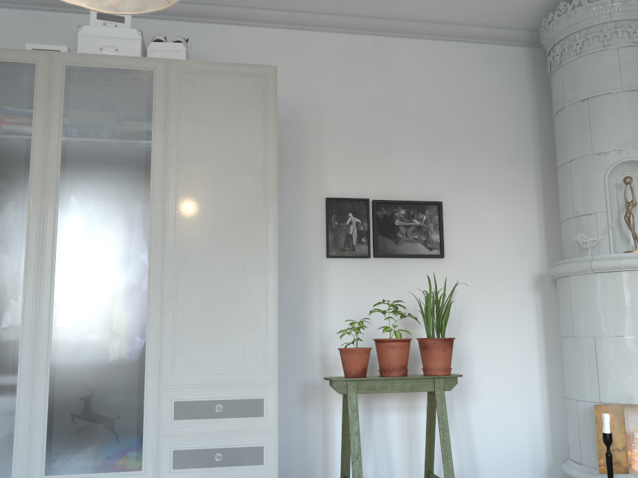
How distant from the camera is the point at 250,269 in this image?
2.61m

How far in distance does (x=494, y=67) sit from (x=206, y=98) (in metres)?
1.97

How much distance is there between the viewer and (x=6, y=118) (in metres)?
5.44

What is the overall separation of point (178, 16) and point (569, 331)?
273 cm

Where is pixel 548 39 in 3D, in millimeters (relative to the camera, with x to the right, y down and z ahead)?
(1309, -1138, 3479)

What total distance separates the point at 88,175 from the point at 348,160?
2995 mm

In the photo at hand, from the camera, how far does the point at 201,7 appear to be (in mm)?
3440

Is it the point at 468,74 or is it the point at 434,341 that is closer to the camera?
the point at 434,341

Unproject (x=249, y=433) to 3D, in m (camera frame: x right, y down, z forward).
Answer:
(-0.28, 0.80, 2.50)

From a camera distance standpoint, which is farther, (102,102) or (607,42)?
(102,102)

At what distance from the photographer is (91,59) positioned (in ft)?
8.64

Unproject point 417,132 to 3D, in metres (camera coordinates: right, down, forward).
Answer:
(0.58, -0.63, 3.63)

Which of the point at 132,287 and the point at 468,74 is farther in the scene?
the point at 132,287

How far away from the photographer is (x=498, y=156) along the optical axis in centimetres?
369

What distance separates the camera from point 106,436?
4.66 meters

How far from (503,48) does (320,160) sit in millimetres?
1393

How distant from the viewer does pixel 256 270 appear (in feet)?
8.56

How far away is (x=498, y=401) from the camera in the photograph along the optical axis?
346cm

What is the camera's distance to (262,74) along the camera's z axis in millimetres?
2746

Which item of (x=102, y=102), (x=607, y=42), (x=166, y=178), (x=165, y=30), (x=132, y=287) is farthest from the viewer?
(x=102, y=102)

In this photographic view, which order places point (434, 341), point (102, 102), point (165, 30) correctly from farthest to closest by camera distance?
1. point (102, 102)
2. point (165, 30)
3. point (434, 341)

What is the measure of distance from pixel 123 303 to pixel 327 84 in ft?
8.01

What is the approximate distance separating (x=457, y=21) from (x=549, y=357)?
6.77 feet
